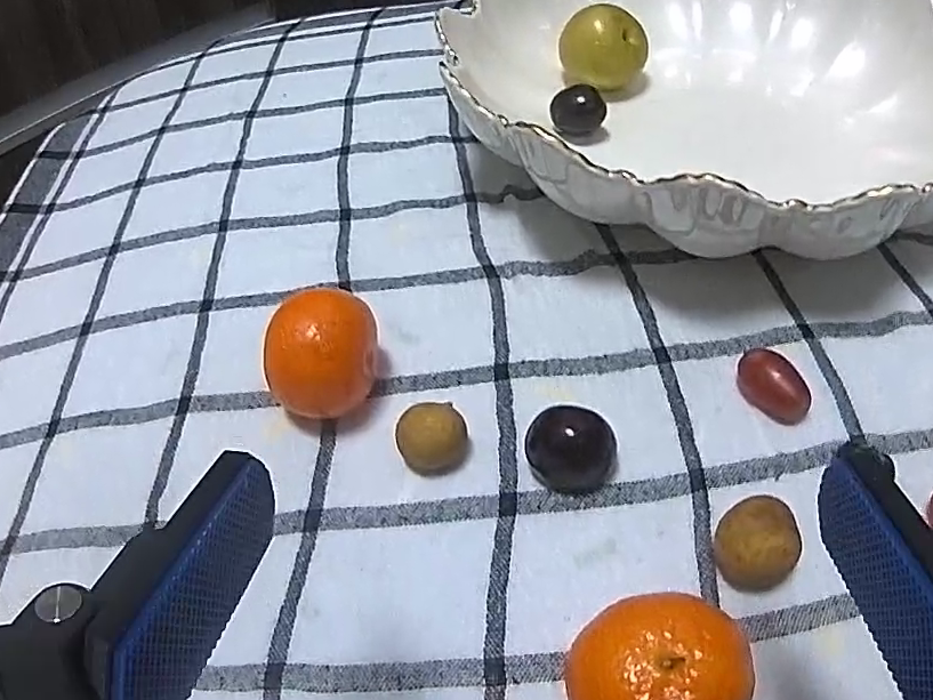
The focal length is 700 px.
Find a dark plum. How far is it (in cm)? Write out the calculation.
Position in the image: (569, 449)
Edges: (524, 449), (617, 449)
Size in pixels = 617 - 524 = 93 px
Real size: about 2.8 cm
Distance from the camera = focal length * real size / size in pixels = 700 * 2.8 / 93 = 21.1 cm
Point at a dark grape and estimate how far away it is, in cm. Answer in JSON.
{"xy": [578, 109], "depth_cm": 33.8}
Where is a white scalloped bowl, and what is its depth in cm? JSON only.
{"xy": [841, 161], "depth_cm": 33.2}
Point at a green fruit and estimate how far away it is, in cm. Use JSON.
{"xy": [603, 47], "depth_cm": 35.3}
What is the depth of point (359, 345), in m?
0.225
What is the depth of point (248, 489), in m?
0.098
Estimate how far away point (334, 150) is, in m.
0.362
